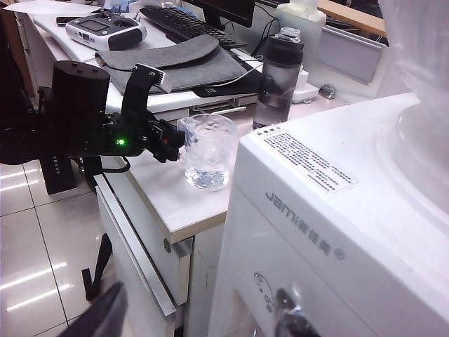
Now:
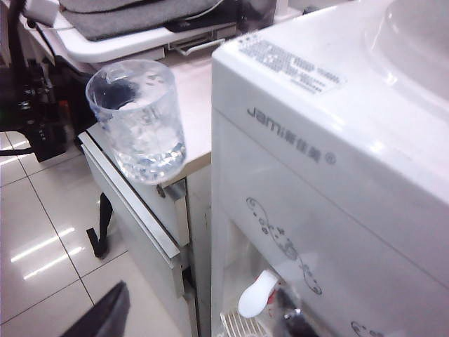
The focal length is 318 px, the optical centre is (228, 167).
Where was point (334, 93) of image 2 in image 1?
[346, 192]
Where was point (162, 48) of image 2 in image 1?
[187, 108]
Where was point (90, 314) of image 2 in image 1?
on the gripper
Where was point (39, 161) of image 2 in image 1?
[49, 193]
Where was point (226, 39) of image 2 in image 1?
[247, 108]
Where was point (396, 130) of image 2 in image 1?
[400, 238]
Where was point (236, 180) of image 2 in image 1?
[246, 253]
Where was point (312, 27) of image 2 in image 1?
[329, 124]
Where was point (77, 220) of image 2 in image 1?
[74, 257]
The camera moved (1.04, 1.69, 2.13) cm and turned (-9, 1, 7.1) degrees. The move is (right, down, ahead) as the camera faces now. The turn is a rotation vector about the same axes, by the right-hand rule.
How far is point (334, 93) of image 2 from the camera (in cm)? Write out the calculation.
In image 1: (346, 192)
Lens distortion: small
Corrected for the turn = (346, 192) rotated by (9, -1, -7.1) degrees = (339, 128)
Disparity in y = 128 - 93 = 35 px
Pixels from centre = 128 - 167 = -39 px
Depth = (focal length * move down - pixels from centre * move ahead) / disparity = (318 * 1.69 - (-39) * 2.13) / 35 = (537.42 - (-83.07)) / 35 = 620.49 / 35 = 17.7 cm
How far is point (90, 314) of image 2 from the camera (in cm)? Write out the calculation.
In image 1: it moves with the camera, so can't triangulate
Depth: about 8.0 cm
